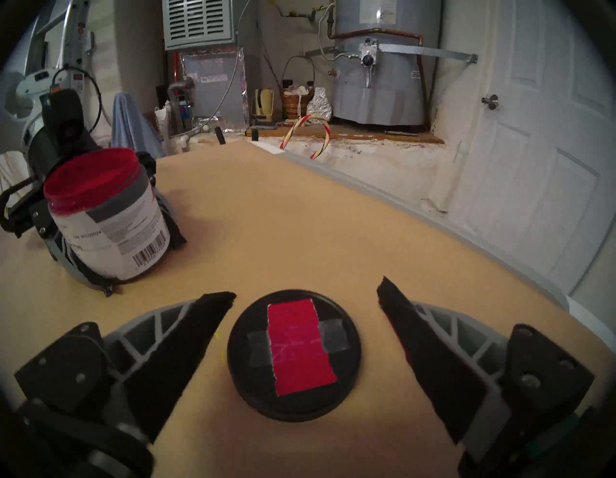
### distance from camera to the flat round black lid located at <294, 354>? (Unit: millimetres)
118 millimetres, roughly.

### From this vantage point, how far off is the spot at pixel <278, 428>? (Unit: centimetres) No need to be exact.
About 10 centimetres.

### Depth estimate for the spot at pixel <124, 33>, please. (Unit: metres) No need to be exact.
I'd say 0.92 metres.

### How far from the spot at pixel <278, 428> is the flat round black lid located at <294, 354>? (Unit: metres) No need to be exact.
Somewhere around 0.04 metres.

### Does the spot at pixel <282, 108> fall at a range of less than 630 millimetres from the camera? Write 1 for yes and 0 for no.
0

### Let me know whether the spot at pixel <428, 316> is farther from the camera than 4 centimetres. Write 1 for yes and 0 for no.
1

